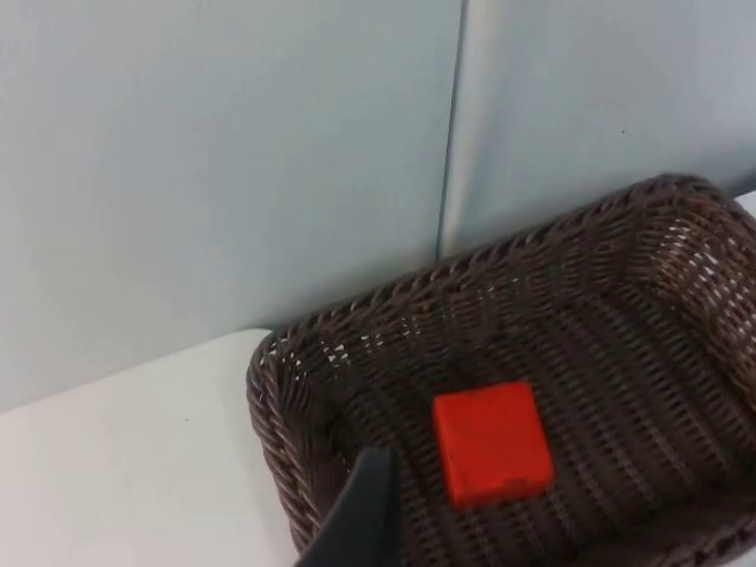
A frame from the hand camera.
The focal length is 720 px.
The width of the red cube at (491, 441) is 5.1 centimeters.
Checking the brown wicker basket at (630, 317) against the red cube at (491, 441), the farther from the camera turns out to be the brown wicker basket.
